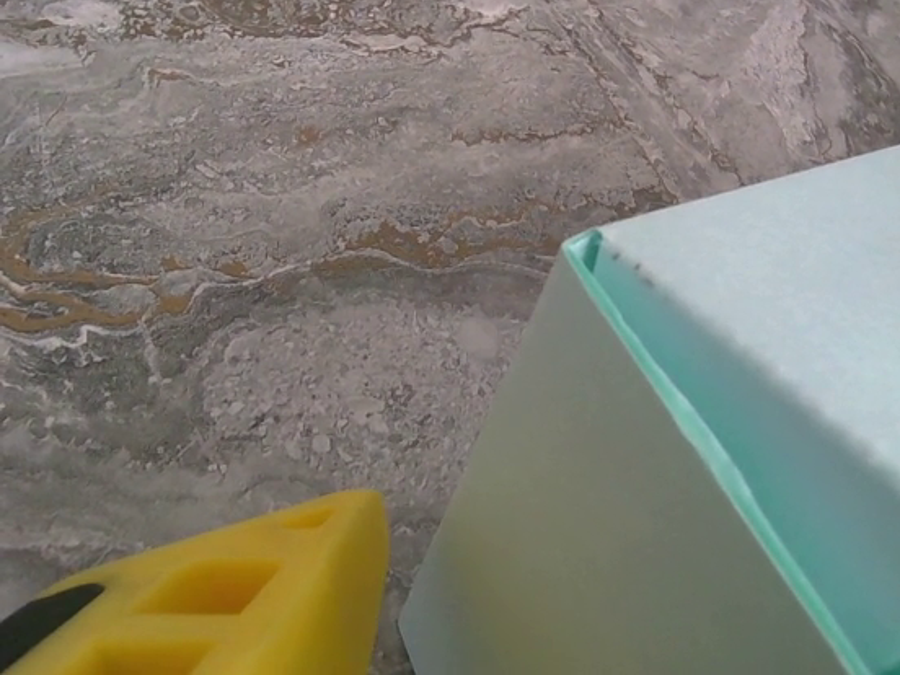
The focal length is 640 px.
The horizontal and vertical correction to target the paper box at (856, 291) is 3.0 centimetres right and 4.5 centimetres up.
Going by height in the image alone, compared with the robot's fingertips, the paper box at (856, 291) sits higher.
